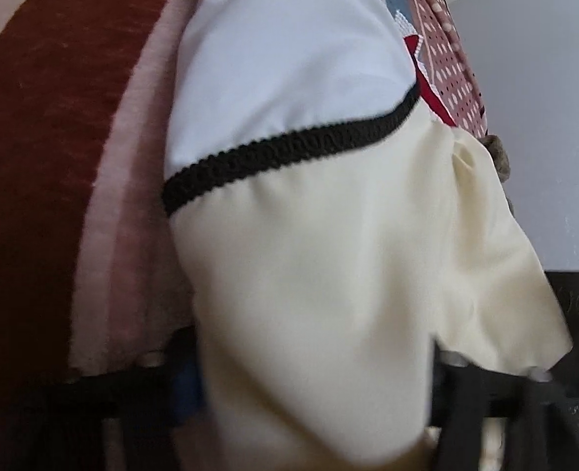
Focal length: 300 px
Give me the difference in range between the spot at 153,326 and the spot at 190,193, the first being farther.
[A] 2.4 inches
[B] 1.1 inches
[B]
How far does the camera sit from the spot at 209,111?
[A] 3.1 inches
[B] 5.2 inches
[C] 1.8 inches
[A]
how far apart the spot at 153,326 and the spot at 244,355
[A] 3.8 inches
[B] 2.0 inches
[B]
